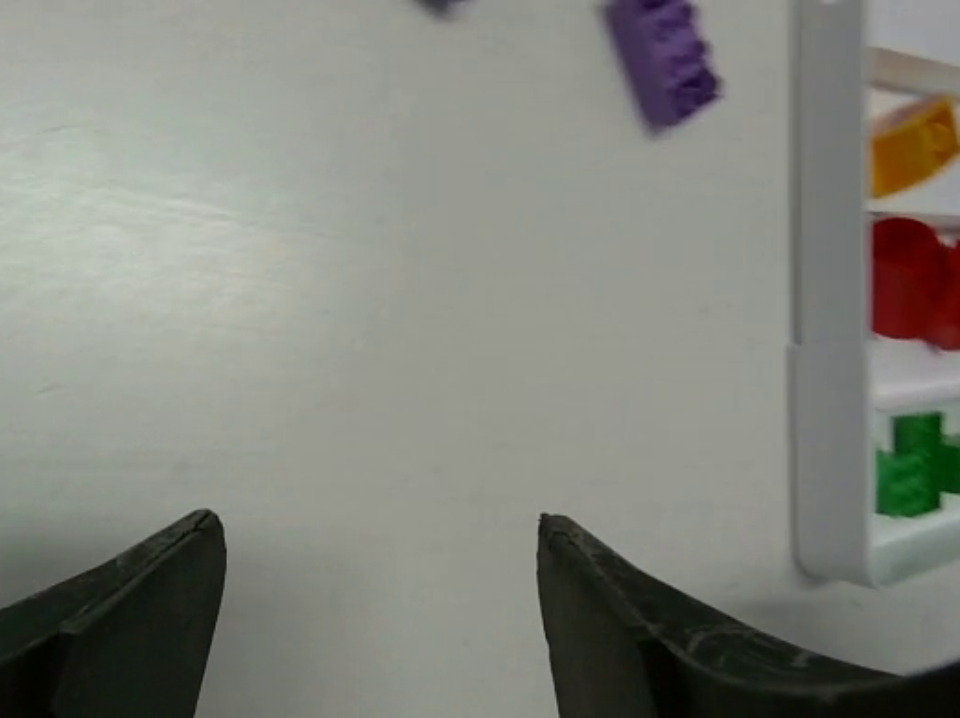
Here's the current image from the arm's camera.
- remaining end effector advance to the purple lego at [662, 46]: 25.4 cm
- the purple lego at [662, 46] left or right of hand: right
